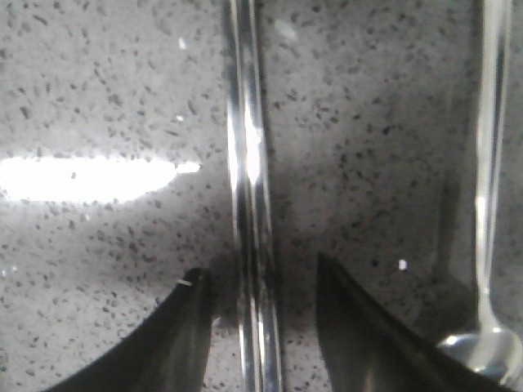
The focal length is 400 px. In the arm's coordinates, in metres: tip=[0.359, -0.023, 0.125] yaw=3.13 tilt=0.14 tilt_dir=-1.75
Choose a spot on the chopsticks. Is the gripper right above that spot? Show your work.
Chopsticks: at (250, 204)
Going straight down, the gripper lands at: (268, 281)
Gap right in the image ≈ -0.005 m
Gap up in the image ≈ 0.026 m
Image right, in the arm's axes = (cos(yaw), sin(yaw)) = (cos(3.13), sin(3.13)) = (-1.000, 0.012)
Image up, in the arm's axes = (-sin(yaw), cos(yaw)) = (-0.012, -1.000)
Move = gap right · image right + gap up · image up = -0.005 · (-1.000, 0.012) + 0.026 · (-0.012, -1.000) = (0.005, -0.026) m
Target = tip + move = (0.359, -0.023) + (0.005, -0.026) = (0.364, -0.049) m
Distance to move = √(0.005² + (-0.026)²) = 0.026 m
Lined up (within 0.02 m)? 0.026 ≥ 0.02, so no
